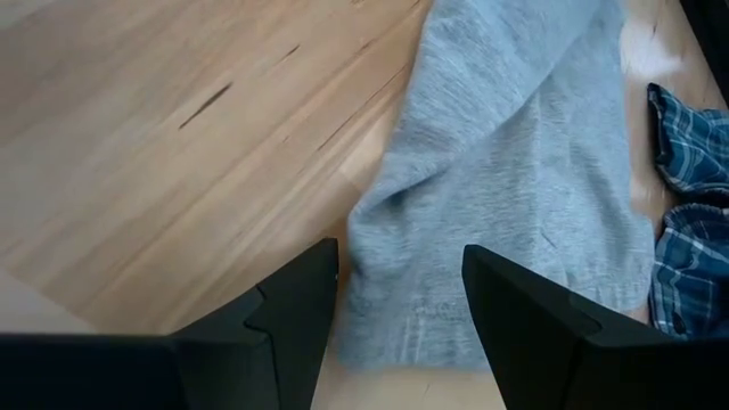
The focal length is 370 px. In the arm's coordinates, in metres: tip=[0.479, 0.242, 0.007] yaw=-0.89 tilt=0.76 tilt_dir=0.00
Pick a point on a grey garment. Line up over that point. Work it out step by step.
Grey garment: pixel (505, 177)
Spot straight below the gripper: (382, 269)
Offset right in the image ≈ 0.060 m
Offset up in the image ≈ 0.039 m
Image right, in the arm's axes = (cos(yaw), sin(yaw)) = (cos(-0.89), sin(-0.89)) = (0.629, -0.777)
Image up, in the arm's axes = (-sin(yaw), cos(yaw)) = (0.777, 0.629)
Move = offset right × image right + offset up × image up = 0.060 × (0.629, -0.777) + 0.039 × (0.777, 0.629) = (0.068, -0.022) m
New position = tip + move = (0.479, 0.242) + (0.068, -0.022) = (0.547, 0.220) m
Distance to move = √(0.068² + (-0.022)²) = 0.071 m
Lined up already (within 0.02 m)? 0.071 ≥ 0.02, so no
